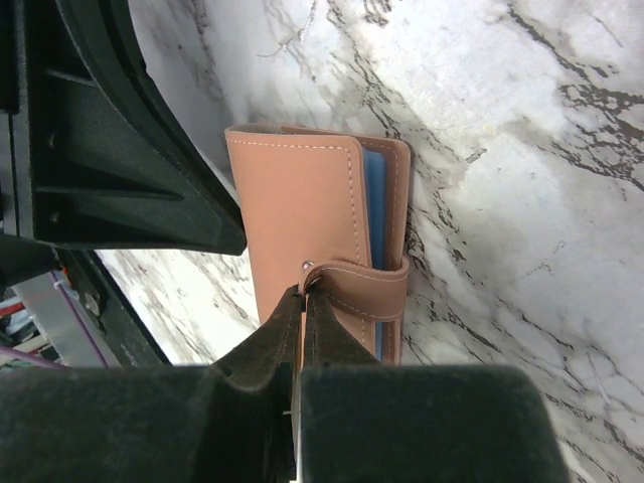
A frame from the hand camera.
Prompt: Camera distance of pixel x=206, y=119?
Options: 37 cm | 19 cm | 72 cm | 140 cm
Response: 19 cm

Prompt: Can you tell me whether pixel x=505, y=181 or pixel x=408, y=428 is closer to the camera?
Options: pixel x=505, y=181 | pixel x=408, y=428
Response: pixel x=408, y=428

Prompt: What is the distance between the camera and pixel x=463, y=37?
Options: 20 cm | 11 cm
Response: 11 cm

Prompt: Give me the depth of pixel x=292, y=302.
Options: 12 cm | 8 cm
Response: 12 cm

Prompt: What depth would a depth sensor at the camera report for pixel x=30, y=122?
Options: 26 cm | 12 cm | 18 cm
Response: 12 cm

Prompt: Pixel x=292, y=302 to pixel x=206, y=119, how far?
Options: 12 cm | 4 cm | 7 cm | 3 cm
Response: 12 cm

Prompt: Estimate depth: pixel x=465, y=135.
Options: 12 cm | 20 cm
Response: 12 cm

